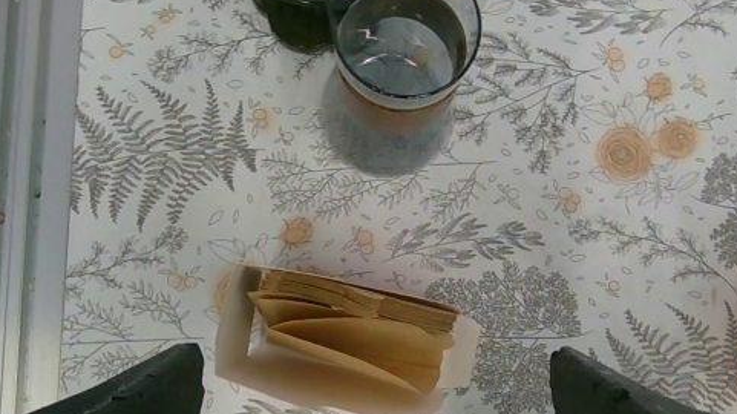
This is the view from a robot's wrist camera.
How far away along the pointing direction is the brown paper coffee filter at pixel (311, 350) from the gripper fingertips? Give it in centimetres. 8.0
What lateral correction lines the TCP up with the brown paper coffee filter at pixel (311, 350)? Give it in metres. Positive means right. -0.032
